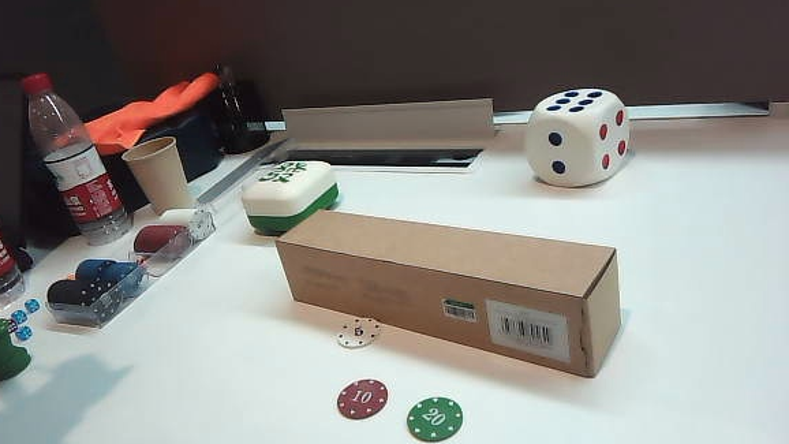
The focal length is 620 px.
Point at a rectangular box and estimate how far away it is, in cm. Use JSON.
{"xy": [455, 283], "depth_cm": 45.9}
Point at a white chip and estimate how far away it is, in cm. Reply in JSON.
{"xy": [359, 331], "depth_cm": 53.4}
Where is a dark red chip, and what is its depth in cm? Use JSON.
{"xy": [362, 398], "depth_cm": 46.2}
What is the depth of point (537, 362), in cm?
44.8
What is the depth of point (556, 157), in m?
0.65
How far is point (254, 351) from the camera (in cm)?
54.7
